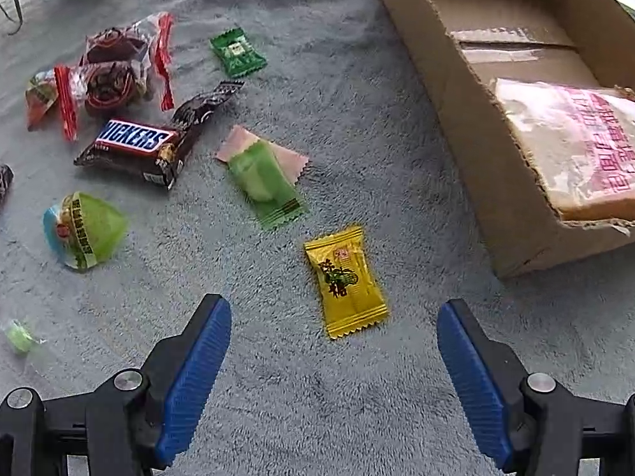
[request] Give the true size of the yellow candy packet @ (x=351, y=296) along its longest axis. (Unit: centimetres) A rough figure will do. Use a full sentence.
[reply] The length of the yellow candy packet @ (x=351, y=296) is about 5 cm.
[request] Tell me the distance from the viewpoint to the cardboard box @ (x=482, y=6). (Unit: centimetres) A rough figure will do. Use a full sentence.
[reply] The cardboard box @ (x=482, y=6) has a depth from the camera of 28 cm.
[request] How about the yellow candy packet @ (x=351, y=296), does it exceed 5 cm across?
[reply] No.
